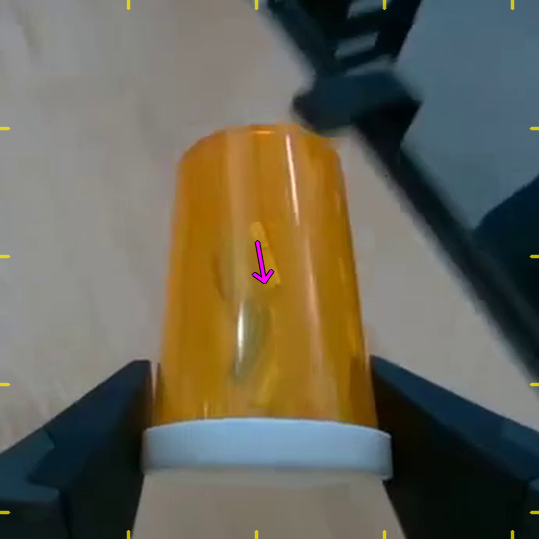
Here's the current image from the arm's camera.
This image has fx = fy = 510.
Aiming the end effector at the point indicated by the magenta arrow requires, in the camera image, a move up.
